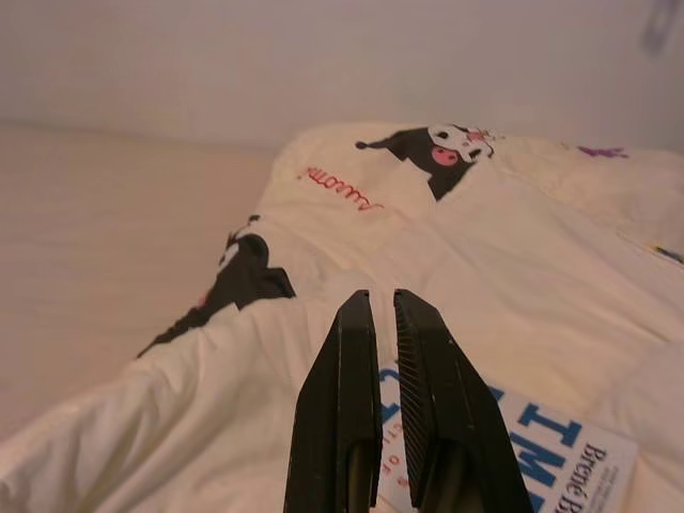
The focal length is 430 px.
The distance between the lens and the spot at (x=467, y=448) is 6.6 cm.
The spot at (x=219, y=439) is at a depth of 30.1 cm.
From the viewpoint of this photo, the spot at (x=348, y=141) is 68.2 cm away.
